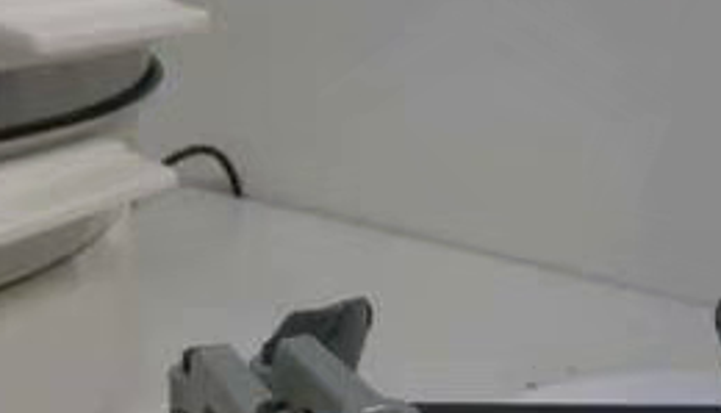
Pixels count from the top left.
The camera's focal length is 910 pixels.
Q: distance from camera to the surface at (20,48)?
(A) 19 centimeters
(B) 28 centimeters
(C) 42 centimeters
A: B
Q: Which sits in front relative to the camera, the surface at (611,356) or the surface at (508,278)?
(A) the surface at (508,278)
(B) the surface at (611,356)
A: B
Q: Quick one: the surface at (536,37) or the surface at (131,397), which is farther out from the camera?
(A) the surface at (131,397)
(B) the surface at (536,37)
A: B
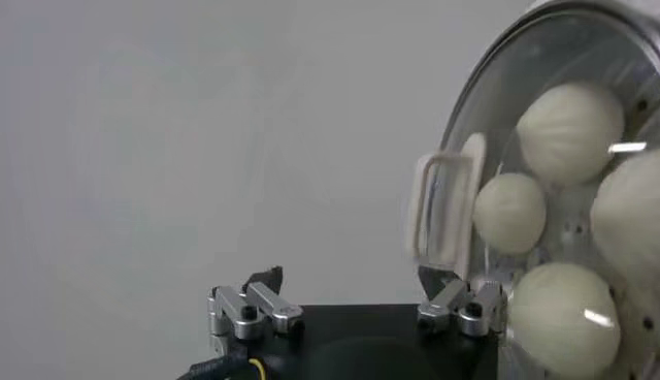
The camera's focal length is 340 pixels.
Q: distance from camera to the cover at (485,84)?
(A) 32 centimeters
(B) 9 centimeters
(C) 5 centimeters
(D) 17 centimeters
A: A
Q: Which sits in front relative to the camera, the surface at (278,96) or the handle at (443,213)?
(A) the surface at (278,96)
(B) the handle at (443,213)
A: B
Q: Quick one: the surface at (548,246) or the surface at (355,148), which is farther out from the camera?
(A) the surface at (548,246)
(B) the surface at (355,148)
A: B
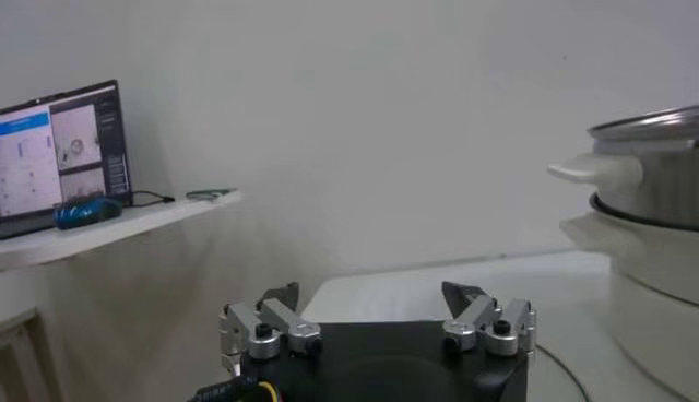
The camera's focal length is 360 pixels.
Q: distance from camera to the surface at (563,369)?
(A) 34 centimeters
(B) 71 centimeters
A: A
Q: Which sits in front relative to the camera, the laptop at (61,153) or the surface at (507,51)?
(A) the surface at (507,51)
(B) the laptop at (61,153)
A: A
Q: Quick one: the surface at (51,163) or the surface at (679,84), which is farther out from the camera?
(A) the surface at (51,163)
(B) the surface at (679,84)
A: A
